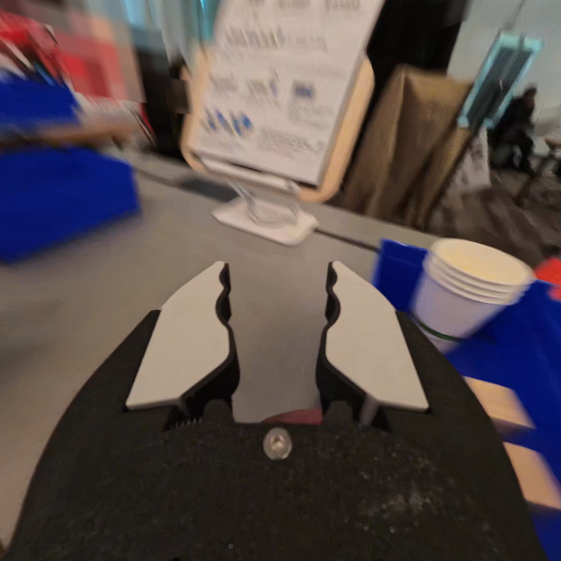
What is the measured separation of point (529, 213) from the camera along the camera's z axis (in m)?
2.97

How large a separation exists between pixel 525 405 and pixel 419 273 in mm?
187

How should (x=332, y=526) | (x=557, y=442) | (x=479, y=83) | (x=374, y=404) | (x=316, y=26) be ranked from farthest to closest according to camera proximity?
(x=479, y=83)
(x=316, y=26)
(x=557, y=442)
(x=374, y=404)
(x=332, y=526)

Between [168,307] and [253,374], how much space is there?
214 mm

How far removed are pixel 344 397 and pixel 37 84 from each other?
45.74 inches

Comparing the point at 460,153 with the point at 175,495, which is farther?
the point at 460,153

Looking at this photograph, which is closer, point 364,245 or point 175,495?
point 175,495

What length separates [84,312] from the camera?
32.8cm

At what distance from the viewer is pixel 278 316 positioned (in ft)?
1.16

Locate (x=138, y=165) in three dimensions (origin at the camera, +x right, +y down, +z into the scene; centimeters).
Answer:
(-50.1, -40.6, 83.0)

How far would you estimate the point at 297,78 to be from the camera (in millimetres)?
403

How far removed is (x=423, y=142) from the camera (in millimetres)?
1212

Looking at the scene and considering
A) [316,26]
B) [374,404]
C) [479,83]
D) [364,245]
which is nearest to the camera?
[374,404]

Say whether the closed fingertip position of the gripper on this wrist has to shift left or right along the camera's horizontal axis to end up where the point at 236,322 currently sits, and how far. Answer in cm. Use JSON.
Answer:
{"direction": "left", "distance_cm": 6.3}

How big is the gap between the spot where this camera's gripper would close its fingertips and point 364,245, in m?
0.45

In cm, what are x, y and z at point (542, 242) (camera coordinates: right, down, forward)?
(260.5, -37.6, 234.1)

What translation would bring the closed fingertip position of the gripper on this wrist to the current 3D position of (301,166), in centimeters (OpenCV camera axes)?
(3.8, -19.1, 27.2)

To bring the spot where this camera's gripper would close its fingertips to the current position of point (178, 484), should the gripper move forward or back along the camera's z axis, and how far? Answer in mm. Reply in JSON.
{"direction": "back", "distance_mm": 100}

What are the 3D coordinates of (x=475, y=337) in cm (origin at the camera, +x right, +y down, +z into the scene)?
(28.9, 8.5, 34.9)

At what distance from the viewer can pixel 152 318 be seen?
8.6 centimetres

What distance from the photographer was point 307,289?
40.6cm

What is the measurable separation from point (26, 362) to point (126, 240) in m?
0.27

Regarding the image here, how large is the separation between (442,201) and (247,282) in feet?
11.49

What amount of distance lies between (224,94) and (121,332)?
1.504ft

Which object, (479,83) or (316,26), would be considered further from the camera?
(479,83)

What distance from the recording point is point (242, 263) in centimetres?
44.7

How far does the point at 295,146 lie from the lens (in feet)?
1.36
